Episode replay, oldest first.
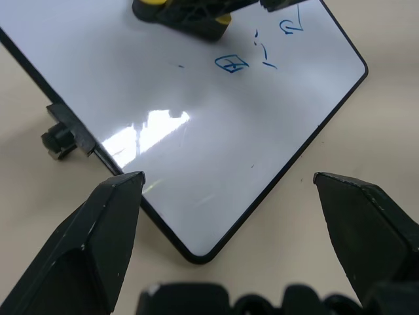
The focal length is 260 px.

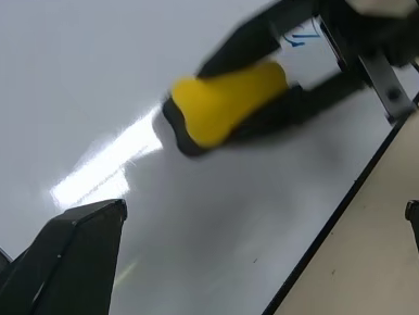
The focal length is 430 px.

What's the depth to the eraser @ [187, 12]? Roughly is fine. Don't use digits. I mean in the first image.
sixteen centimetres
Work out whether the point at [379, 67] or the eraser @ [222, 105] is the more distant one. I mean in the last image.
the eraser @ [222, 105]
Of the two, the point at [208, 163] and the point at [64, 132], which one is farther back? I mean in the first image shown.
the point at [208, 163]
